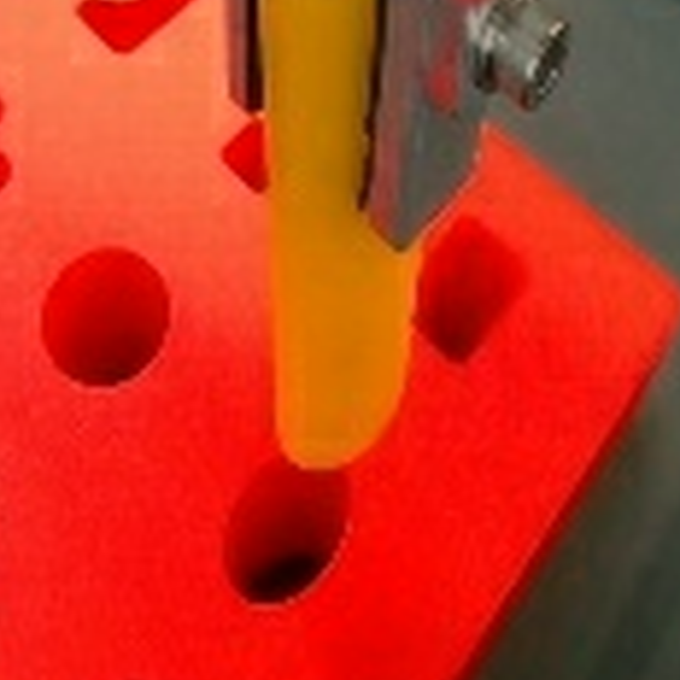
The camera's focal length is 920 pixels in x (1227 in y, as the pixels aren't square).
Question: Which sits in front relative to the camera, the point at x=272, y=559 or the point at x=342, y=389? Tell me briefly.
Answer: Looks like the point at x=342, y=389.

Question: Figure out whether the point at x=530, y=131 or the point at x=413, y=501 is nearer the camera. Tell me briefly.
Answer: Looks like the point at x=413, y=501.

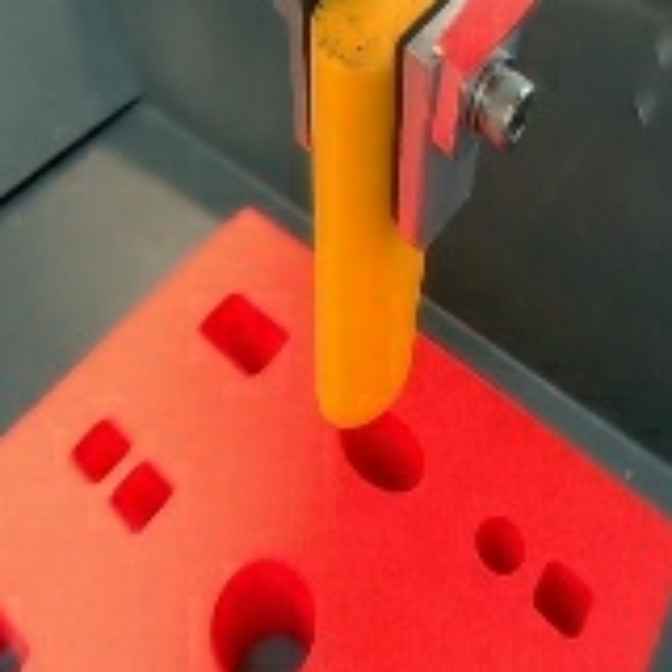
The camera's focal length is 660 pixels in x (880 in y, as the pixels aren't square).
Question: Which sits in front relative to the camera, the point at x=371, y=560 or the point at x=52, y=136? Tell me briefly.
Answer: Looks like the point at x=371, y=560.

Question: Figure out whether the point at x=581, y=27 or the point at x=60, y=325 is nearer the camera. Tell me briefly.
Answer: Looks like the point at x=581, y=27.

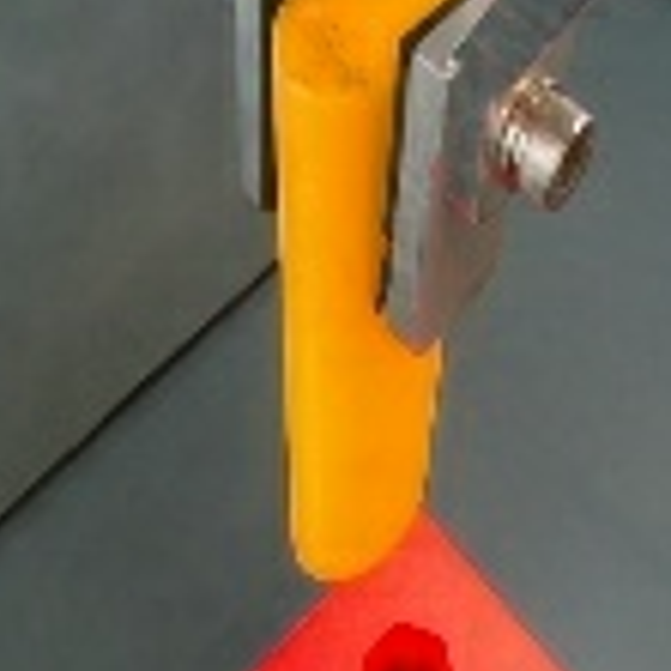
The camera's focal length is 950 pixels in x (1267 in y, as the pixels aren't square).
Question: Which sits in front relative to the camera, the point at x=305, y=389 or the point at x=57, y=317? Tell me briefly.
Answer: Looks like the point at x=305, y=389.

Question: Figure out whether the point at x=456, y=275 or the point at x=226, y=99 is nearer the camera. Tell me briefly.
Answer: Looks like the point at x=456, y=275.

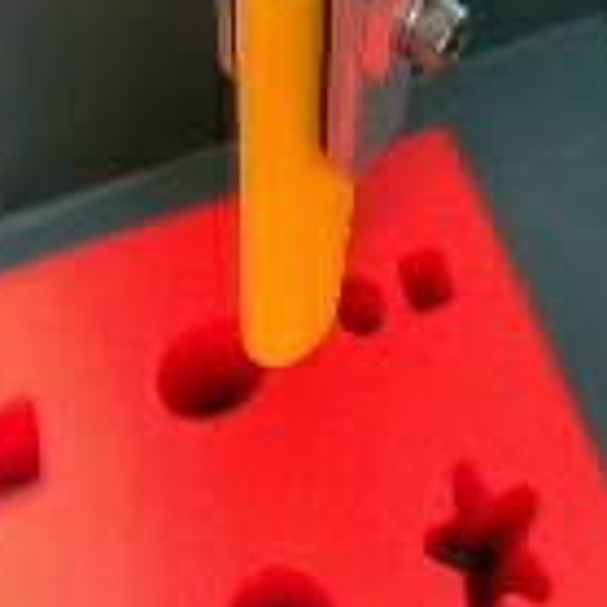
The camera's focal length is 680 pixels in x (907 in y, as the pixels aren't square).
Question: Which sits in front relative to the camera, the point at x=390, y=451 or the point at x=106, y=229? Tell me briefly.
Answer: Looks like the point at x=390, y=451.

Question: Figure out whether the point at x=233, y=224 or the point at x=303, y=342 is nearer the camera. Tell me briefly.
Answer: Looks like the point at x=303, y=342.

